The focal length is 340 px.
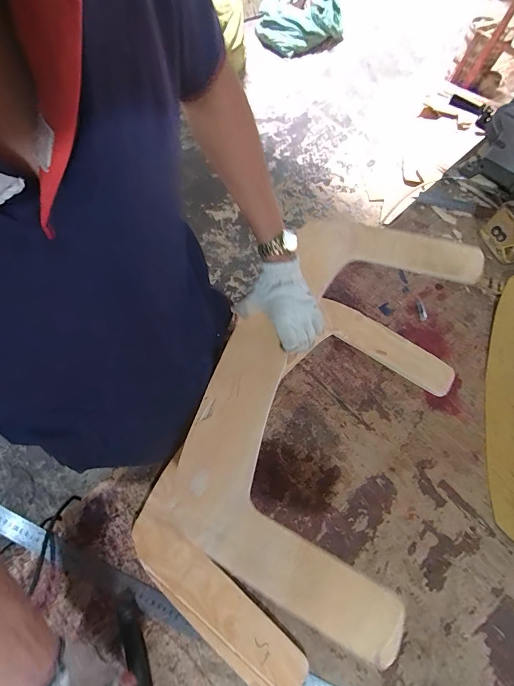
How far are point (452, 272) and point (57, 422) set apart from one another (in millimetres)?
598

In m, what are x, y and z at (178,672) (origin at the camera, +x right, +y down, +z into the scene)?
(-0.108, 0.452, 0.464)

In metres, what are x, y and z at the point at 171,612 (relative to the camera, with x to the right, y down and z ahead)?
(-0.123, 0.389, 0.488)

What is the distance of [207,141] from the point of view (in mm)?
462

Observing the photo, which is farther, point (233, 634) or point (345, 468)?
point (345, 468)

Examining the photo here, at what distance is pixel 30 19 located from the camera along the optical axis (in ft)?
0.456

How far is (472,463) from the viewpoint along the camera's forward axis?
1.988 feet

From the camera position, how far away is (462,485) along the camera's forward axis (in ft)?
1.938

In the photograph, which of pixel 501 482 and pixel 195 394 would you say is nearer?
pixel 195 394

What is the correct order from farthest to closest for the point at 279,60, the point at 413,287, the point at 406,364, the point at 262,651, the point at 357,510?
the point at 279,60, the point at 413,287, the point at 406,364, the point at 357,510, the point at 262,651

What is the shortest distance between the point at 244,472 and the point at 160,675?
0.292 m

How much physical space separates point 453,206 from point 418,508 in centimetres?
73.7

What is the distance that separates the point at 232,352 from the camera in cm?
55.0

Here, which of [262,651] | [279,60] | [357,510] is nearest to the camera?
[262,651]

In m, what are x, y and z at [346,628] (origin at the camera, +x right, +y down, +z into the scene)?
(0.103, 0.331, 0.392)

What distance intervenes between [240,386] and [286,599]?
279mm

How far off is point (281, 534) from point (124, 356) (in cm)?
30.5

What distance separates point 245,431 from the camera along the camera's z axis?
1.674 ft

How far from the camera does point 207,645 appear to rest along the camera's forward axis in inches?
18.81

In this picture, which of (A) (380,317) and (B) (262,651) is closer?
(B) (262,651)

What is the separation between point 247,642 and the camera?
1.563ft

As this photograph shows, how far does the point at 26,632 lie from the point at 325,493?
0.421 metres

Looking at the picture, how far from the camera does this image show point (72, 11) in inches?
5.67
